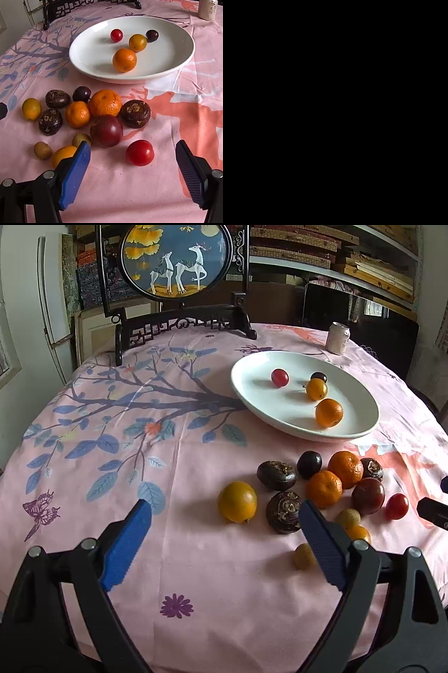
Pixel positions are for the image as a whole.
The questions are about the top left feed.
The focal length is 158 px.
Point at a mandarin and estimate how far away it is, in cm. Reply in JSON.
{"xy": [124, 59], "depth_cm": 24.8}
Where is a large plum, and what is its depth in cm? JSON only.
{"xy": [106, 131], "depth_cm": 17.5}
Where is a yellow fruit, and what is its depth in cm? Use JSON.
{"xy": [137, 42], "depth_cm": 28.7}
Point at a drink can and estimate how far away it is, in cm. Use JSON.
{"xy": [208, 6], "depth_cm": 39.6}
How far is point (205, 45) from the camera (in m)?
0.32
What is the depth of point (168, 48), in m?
0.31
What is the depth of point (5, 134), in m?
0.21
